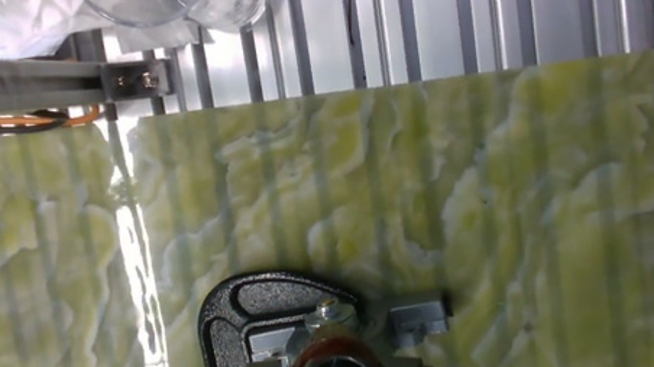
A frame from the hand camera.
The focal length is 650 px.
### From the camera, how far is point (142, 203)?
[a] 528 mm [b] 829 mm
a

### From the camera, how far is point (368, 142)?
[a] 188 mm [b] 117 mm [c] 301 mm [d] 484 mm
d

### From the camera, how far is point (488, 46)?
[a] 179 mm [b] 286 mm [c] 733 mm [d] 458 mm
d

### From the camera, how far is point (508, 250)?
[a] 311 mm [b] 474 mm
b

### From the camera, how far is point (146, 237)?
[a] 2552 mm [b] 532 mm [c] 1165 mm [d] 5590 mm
b

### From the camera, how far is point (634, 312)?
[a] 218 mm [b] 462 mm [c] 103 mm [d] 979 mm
b

